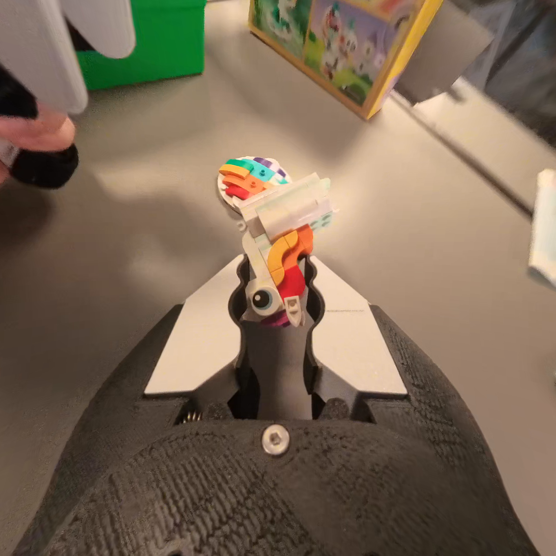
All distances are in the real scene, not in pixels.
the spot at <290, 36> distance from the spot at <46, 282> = 34 centimeters
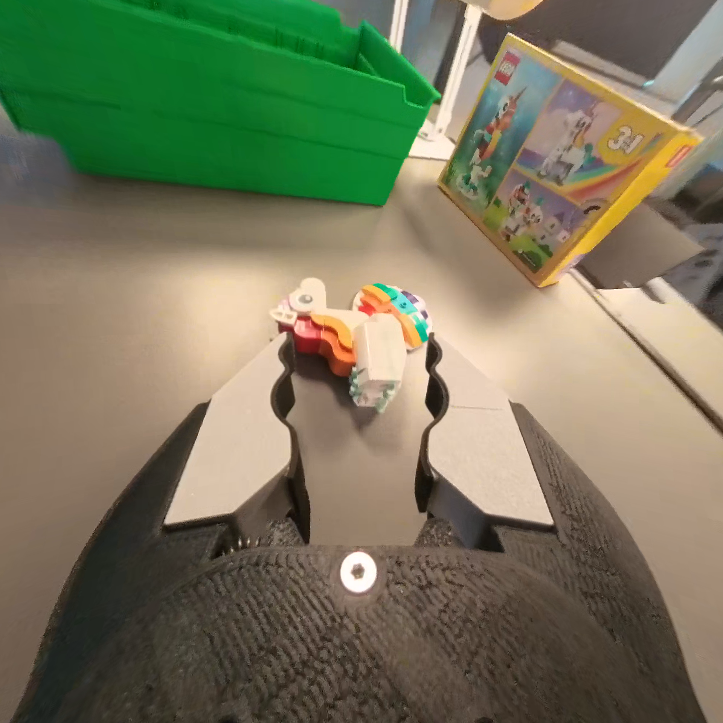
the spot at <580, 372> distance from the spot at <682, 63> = 491 centimeters
